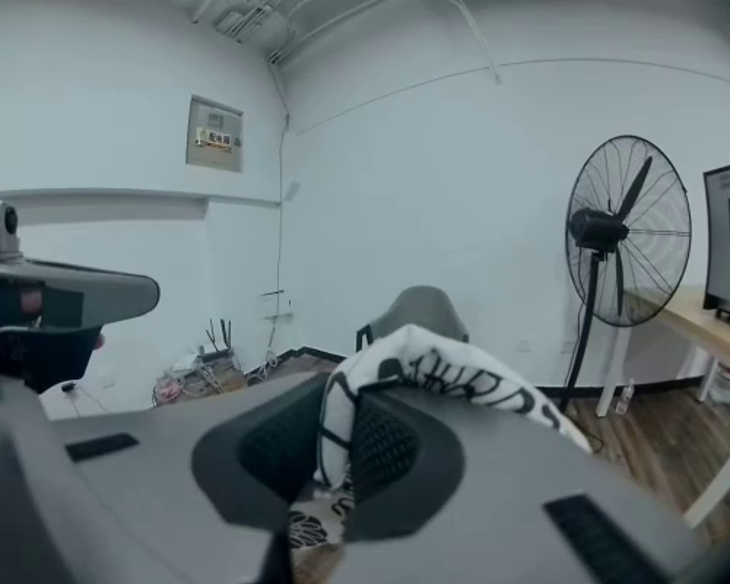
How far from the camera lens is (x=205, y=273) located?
140.4cm

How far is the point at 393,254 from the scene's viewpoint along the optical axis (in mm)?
1623

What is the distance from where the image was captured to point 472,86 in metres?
1.08

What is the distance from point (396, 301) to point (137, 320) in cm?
166.3

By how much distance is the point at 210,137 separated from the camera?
3.895ft

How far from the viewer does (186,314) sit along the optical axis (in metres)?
1.29

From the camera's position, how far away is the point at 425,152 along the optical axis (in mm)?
1350

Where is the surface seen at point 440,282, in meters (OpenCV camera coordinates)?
(0.521, -0.059, 1.519)

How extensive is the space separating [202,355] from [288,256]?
116.5 centimetres

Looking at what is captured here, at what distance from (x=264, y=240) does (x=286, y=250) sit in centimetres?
25.7

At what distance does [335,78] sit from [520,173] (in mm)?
1748

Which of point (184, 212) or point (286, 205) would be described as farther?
point (286, 205)

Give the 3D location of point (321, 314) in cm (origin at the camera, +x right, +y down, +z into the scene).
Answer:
(-39.8, 21.7, 204.2)

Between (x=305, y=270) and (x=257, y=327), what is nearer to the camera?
(x=257, y=327)

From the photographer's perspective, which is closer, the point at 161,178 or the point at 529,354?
the point at 161,178

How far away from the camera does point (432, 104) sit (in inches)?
48.42

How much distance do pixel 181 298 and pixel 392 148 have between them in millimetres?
1905

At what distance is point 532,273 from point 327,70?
2.39 meters

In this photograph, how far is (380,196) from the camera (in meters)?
1.57

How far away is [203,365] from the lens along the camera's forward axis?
121.2cm

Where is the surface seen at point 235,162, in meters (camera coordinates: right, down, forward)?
(-1.029, -1.035, 1.403)
